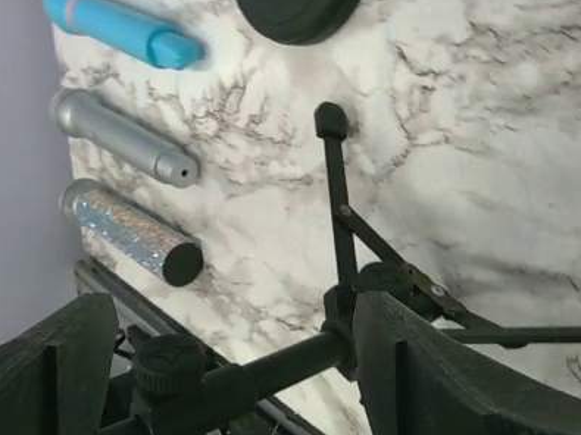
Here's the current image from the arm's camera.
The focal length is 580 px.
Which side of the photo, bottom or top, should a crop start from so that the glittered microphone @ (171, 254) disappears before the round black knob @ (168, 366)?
top

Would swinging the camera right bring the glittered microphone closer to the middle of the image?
no

